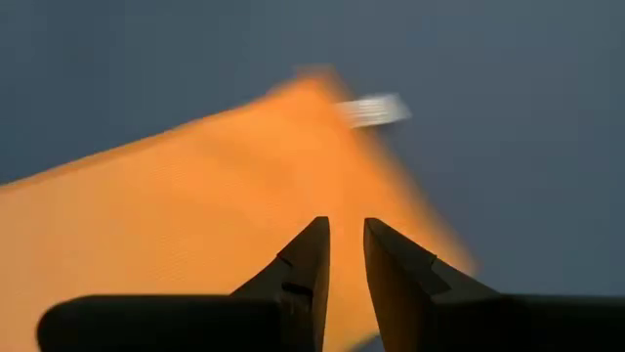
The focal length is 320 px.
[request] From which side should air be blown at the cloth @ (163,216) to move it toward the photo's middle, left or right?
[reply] left
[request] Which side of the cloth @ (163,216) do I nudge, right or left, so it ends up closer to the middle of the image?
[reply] left
